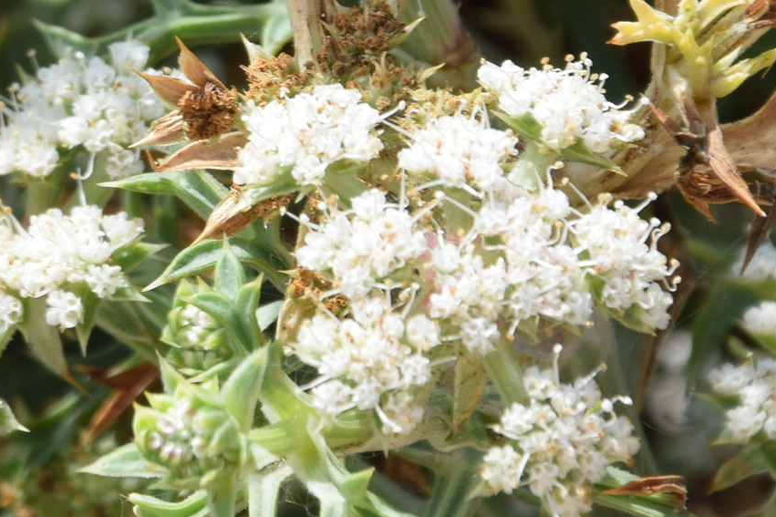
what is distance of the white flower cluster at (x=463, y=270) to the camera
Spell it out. Fourteen centimetres.
